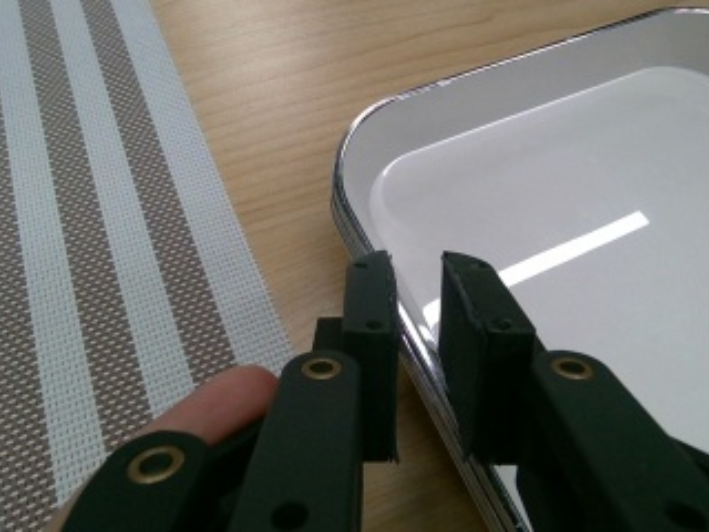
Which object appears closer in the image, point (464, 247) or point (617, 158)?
point (464, 247)

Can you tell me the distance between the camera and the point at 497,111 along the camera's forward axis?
6.74 inches

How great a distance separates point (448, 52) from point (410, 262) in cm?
11.3

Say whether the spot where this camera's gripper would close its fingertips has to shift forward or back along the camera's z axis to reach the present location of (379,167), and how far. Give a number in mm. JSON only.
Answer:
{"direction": "forward", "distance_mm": 47}

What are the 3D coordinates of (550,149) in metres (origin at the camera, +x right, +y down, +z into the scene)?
(0.070, -0.042, 0.169)

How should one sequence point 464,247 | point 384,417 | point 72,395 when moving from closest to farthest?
point 384,417
point 72,395
point 464,247

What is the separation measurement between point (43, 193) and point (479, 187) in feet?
0.453

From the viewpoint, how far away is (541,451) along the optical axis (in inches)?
2.63

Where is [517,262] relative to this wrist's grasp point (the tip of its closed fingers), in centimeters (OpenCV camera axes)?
(3.4, -0.9, 2.7)

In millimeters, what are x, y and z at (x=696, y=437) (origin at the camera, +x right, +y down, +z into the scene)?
(78, 39, 106)

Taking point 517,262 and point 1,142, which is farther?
point 1,142

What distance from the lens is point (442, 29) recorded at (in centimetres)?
21.0

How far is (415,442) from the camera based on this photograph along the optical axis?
0.120 meters

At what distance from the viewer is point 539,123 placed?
17.5 centimetres

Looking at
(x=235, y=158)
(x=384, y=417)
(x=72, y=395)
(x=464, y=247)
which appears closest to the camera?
(x=384, y=417)

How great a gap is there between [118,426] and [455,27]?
7.90 inches

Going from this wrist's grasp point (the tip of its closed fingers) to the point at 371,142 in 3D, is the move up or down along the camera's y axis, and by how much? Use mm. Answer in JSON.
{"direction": "up", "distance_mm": 45}

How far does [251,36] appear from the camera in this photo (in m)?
0.200

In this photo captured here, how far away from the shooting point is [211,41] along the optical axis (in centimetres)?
19.6

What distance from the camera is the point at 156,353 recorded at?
0.127 metres

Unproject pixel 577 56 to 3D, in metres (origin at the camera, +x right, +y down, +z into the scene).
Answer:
(0.081, -0.076, 0.170)

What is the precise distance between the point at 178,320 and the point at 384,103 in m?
0.084

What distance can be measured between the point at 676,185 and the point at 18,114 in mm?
230

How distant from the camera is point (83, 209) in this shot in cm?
15.0

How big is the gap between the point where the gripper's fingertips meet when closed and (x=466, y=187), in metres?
0.062

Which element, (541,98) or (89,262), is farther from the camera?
(541,98)

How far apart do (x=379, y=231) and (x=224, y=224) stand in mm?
48
